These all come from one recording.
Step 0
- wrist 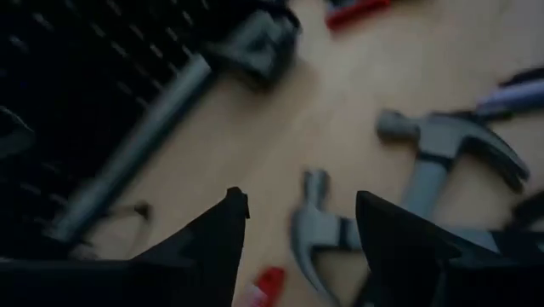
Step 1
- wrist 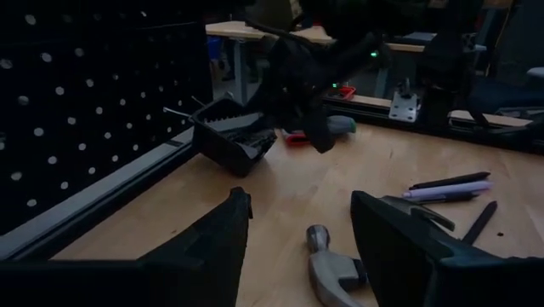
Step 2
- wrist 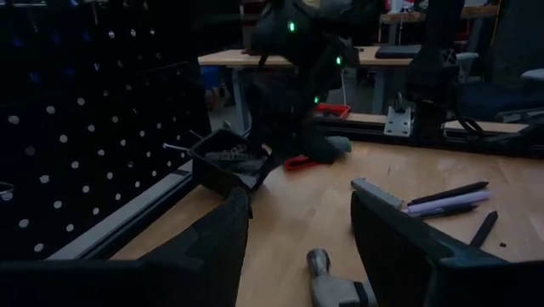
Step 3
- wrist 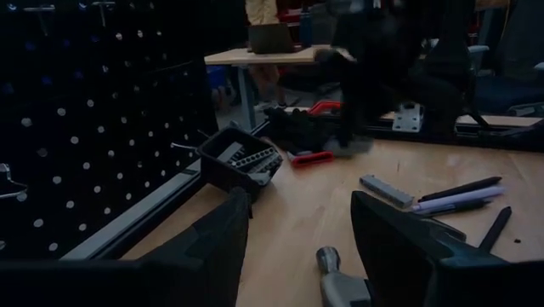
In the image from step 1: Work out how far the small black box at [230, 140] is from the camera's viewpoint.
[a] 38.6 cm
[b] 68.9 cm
a
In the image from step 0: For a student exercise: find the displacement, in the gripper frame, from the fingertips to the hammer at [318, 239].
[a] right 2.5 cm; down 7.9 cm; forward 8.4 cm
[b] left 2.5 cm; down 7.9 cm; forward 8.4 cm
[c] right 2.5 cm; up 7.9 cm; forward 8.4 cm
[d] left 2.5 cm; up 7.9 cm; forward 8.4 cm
a
